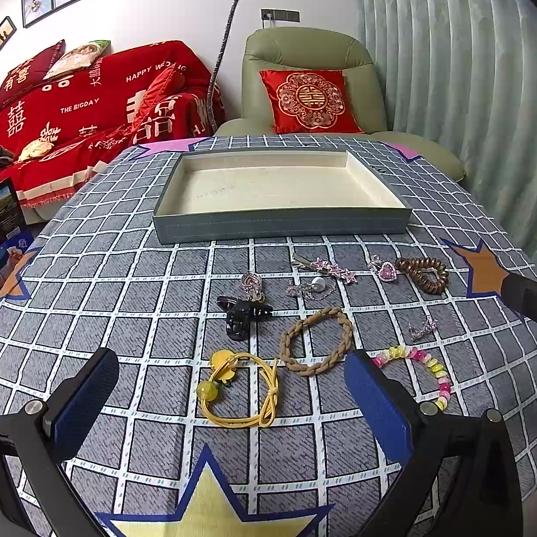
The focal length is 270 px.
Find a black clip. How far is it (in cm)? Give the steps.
Position in the image: (242, 312)
Opposite edges: (237, 341), (245, 300)
Span in pixels = √((245 - 237)² + (341 - 300)²) = 42 px
Actual span ≈ 3.0 cm
Distance = focal length · actual span / span in pixels = 270 · 3.0 / 42 = 19.3 cm
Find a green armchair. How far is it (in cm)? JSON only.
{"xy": [274, 48], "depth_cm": 101.1}
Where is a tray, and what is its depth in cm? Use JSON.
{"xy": [232, 193], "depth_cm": 34.8}
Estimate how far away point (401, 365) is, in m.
0.159
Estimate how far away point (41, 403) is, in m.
0.062
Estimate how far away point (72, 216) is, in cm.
35.4
